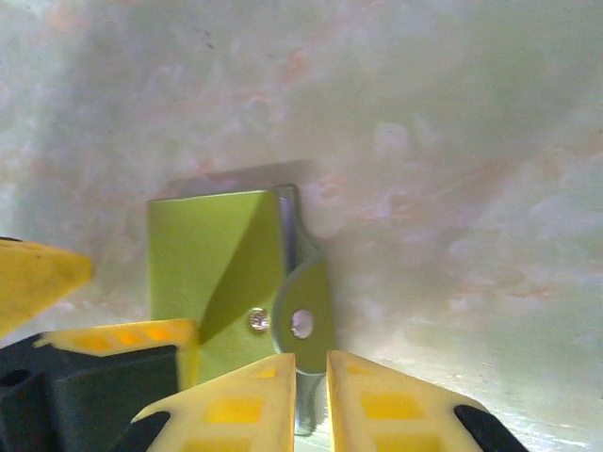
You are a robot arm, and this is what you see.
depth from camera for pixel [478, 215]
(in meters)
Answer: 0.128
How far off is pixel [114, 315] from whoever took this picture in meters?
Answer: 0.203
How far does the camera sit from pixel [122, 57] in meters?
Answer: 0.208
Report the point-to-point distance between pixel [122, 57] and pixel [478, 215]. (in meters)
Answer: 0.206
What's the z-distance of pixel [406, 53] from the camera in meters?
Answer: 0.141
